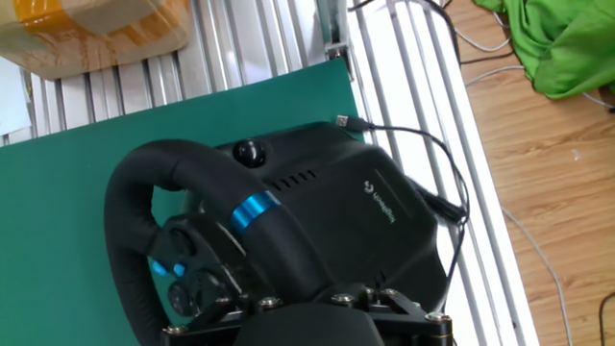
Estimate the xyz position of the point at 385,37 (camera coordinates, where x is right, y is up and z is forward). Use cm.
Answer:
(9.1, 17.3, 53.0)

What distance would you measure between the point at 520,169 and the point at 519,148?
0.215 feet

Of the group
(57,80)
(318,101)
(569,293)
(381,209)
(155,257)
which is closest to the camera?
(155,257)

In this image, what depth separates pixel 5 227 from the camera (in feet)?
1.764

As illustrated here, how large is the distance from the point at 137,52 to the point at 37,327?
351 millimetres

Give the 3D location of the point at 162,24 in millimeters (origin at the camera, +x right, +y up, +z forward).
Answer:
(-167, 174, 491)

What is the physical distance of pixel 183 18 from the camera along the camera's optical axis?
52.4 centimetres

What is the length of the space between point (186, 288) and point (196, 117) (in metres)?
0.244

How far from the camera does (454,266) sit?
48.0cm

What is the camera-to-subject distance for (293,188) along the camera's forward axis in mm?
373

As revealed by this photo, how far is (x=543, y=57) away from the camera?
1.322 metres

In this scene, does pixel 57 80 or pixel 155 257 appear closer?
pixel 155 257

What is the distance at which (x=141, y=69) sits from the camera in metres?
0.555

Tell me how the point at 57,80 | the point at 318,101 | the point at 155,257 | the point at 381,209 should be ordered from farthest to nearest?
the point at 57,80 > the point at 318,101 > the point at 381,209 > the point at 155,257

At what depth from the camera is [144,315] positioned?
409mm

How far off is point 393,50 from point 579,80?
40.23 inches

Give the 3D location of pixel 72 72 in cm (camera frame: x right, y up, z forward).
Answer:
(-30.1, 13.5, 55.0)

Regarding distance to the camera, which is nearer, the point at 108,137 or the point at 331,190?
the point at 331,190

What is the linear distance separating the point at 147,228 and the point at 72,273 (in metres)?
0.244

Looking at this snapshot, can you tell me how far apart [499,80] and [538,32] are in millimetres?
182

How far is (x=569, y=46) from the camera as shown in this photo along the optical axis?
1.240 m

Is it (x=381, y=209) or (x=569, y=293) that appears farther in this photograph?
(x=569, y=293)

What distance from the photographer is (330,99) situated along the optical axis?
0.512 metres
